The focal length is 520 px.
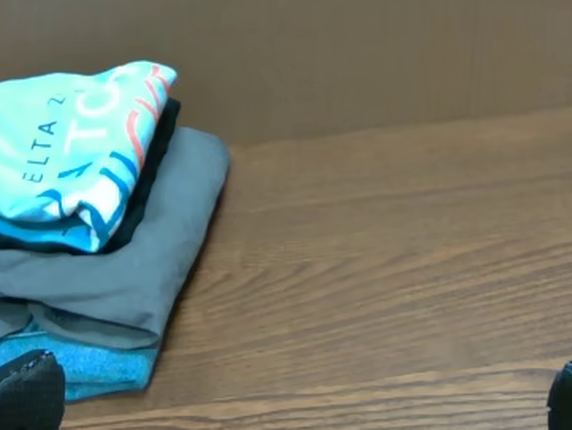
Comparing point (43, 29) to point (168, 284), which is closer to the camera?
point (168, 284)

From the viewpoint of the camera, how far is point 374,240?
421 mm

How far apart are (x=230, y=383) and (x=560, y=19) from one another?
526 millimetres

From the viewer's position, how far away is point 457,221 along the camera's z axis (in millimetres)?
431

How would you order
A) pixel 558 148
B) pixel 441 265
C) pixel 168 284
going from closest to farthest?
1. pixel 168 284
2. pixel 441 265
3. pixel 558 148

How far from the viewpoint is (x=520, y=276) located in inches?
14.23

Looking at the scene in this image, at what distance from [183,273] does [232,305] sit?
0.043 metres

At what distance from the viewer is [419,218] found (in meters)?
0.441

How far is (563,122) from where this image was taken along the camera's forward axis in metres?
0.568

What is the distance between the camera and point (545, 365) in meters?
0.296

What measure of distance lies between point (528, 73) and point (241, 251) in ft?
1.340

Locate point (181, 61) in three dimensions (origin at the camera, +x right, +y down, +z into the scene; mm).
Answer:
(-114, -168, 564)

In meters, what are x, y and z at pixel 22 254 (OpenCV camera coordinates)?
(-0.166, 0.025, 0.334)

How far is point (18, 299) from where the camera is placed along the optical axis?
330 mm

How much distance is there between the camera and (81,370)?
31.1 cm

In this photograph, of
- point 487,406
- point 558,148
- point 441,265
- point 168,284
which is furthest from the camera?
point 558,148

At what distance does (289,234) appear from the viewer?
445 mm

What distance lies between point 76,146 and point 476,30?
435 millimetres

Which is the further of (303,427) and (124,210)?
(124,210)

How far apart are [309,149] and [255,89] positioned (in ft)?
0.302

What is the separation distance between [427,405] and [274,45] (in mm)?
409

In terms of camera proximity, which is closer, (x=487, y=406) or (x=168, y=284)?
(x=487, y=406)

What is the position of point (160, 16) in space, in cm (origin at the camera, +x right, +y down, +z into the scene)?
(-13.0, -20.7, 53.7)
